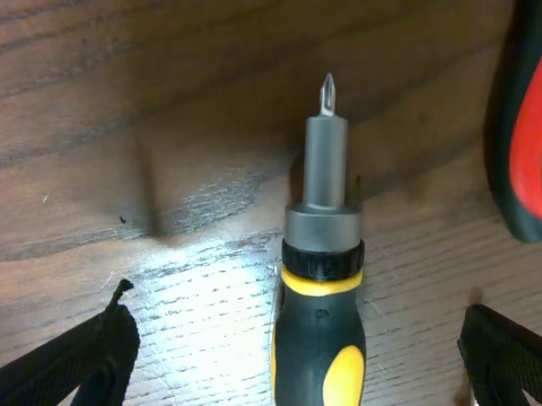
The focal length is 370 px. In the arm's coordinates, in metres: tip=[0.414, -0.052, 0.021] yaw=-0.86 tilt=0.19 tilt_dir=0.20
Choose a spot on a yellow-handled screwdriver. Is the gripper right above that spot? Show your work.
Yellow-handled screwdriver: at (317, 342)
Where the gripper would land: (292, 315)
Offset right in the picture ≈ 0.007 m
Offset up in the picture ≈ -0.007 m
Picture right, in the arm's axes = (cos(yaw), sin(yaw)) = (cos(-0.86), sin(-0.86)) = (0.652, -0.758)
Picture up, in the arm's axes = (-sin(yaw), cos(yaw)) = (0.758, 0.652)
Move = offset right · picture right + offset up · picture up = 0.007 · (0.652, -0.758) + (-0.007) · (0.758, 0.652) = (-0.001, -0.010) m
New position = tip + move = (0.414, -0.052) + (-0.001, -0.010) = (0.413, -0.062) m
Distance to move = √((-0.001)² + (-0.010)²) = 0.010 m
Lined up (within 0.02 m)? 0.010 < 0.02, so yes
